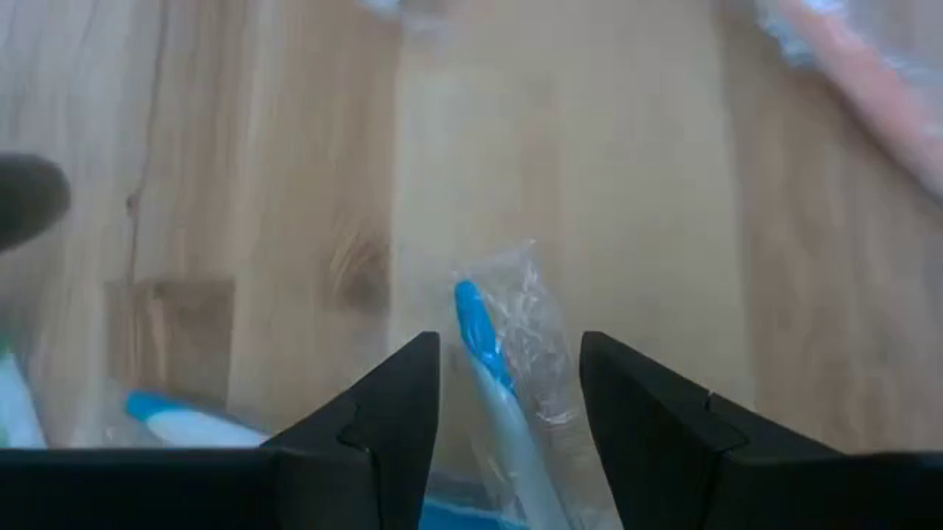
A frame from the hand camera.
[request] Figure out the three-component gripper-frame offset to the blue-and-white wrapped plastic toothbrush at (491, 367). Use a full sentence.
[reply] Along the gripper's own axes, the blue-and-white wrapped plastic toothbrush at (491, 367) is offset from the fingertips by 0.2 inches to the left, 0.3 inches down and 0.2 inches forward.
